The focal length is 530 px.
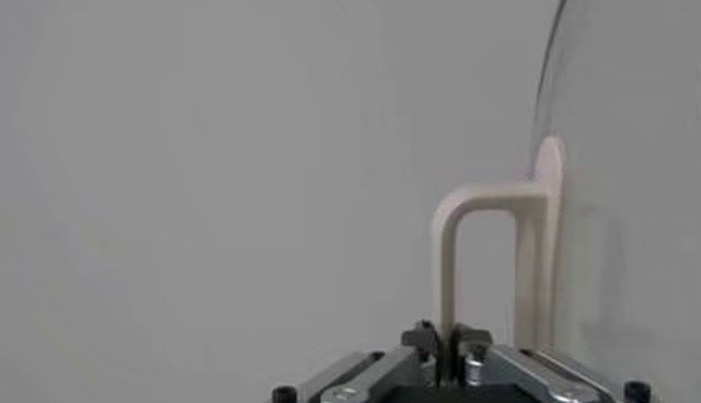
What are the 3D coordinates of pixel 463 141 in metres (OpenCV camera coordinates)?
(0.114, -0.060, 0.524)

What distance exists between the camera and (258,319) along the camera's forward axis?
22.71 inches

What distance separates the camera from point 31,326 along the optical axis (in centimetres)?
63.2

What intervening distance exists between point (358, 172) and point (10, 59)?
40.8 cm

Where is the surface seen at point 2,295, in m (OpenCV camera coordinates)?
(-0.383, 0.105, 0.637)

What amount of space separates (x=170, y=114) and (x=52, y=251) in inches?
7.99

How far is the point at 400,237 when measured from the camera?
21.31 inches

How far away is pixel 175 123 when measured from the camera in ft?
1.938

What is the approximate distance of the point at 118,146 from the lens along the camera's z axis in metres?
0.605

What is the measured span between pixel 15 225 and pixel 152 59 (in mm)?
243

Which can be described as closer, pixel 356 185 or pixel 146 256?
pixel 356 185

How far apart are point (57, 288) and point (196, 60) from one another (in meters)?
0.294

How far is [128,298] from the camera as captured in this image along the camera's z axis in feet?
1.984

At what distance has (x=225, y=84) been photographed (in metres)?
0.578

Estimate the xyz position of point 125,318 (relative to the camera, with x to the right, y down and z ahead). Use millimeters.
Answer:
(-242, 127, 608)

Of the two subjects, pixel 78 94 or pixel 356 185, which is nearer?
pixel 356 185

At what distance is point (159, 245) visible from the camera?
59.6cm

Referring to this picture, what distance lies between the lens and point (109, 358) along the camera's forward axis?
620mm

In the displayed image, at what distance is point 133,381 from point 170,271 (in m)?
0.137

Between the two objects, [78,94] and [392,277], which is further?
[78,94]

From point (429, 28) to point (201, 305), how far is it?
37.4 cm
